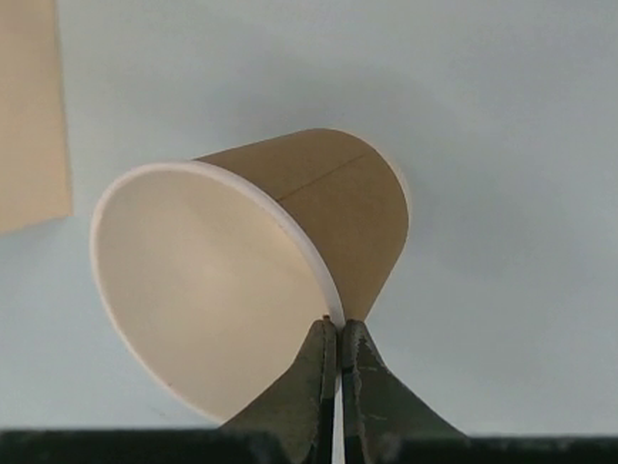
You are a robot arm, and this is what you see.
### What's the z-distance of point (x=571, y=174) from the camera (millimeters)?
254 millimeters

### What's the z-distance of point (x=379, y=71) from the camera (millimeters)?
286 millimeters

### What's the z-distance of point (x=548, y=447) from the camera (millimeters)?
32 millimeters

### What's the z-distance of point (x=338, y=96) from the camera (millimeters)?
301 millimeters

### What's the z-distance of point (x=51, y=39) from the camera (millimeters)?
388 millimeters

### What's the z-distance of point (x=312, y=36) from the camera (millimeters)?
298 millimeters

